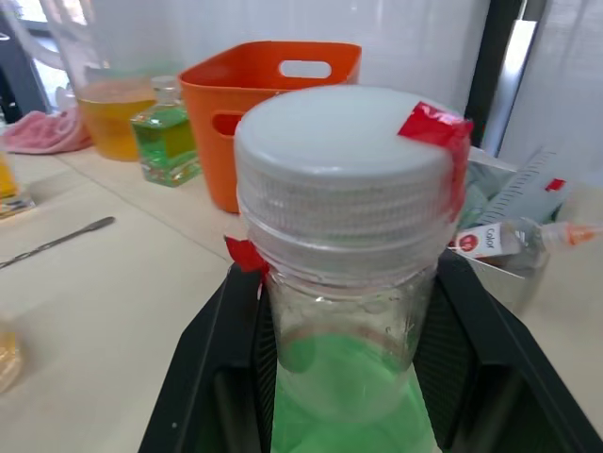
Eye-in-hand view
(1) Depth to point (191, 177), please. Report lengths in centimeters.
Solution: 51.2 cm.
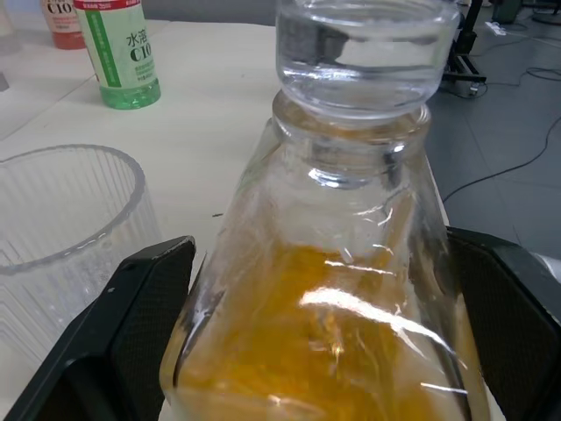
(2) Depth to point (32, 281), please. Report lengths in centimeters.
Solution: 10.3 cm.
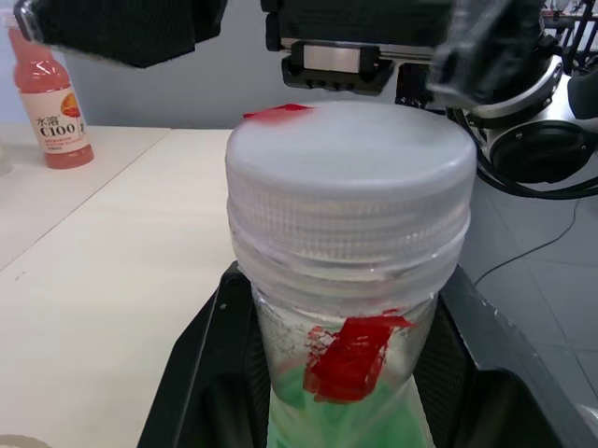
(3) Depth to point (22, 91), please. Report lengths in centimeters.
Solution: 46.4 cm.
